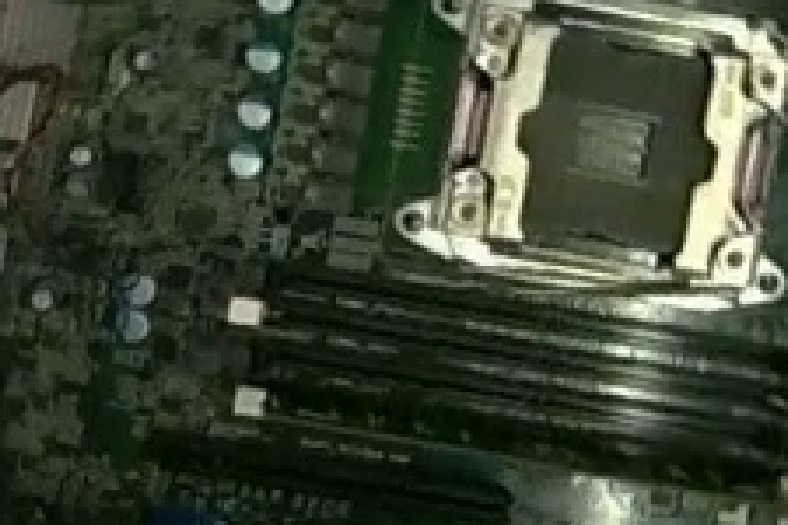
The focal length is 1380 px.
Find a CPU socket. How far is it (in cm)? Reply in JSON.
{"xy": [614, 134], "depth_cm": 34.9}
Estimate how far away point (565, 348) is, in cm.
35.1
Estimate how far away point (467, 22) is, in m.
0.348
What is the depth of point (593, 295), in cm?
35.1
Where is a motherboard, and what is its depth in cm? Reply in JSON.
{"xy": [544, 187], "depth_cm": 34.9}
